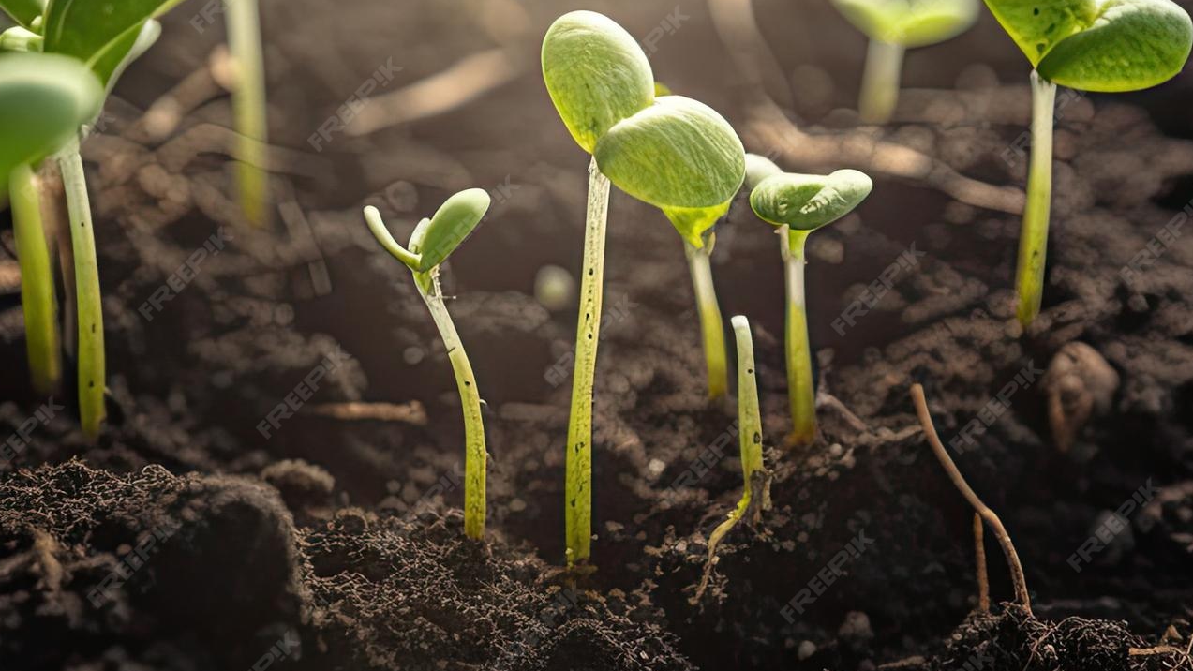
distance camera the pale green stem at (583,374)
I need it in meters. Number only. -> 0.164
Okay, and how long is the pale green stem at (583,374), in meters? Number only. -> 0.044
